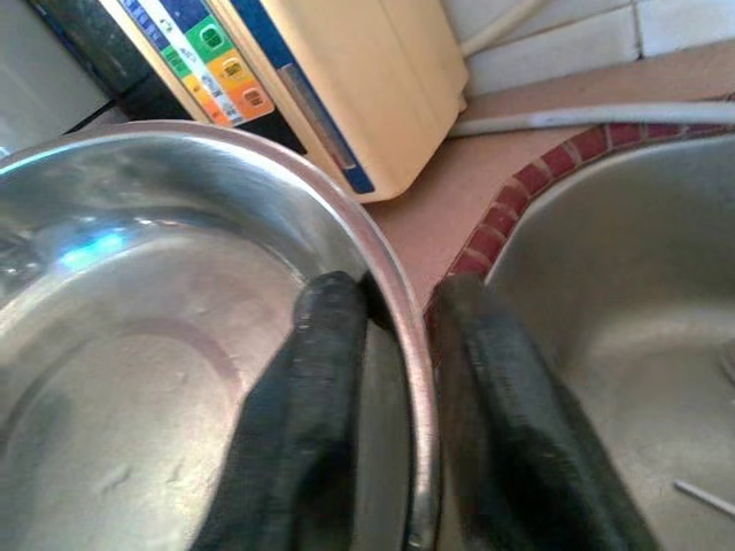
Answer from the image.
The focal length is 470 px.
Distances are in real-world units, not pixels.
Kindly provide the distance between the spot at pixel [225, 188] and the spot at pixel [118, 328]. A rough figure will do. Spell it out.
six centimetres

The spot at pixel [225, 188] vs the spot at pixel [401, 210]: is the first one nearer the camera? True or false?
true

How far from the spot at pixel [623, 119] is the spot at pixel [167, 155]? A rough figure will do. Spell it out.
twenty-five centimetres

Calculate the distance from the spot at pixel [401, 210] to the spot at pixel [121, 311]. A rough figure will do. Spell it out.
twenty-one centimetres

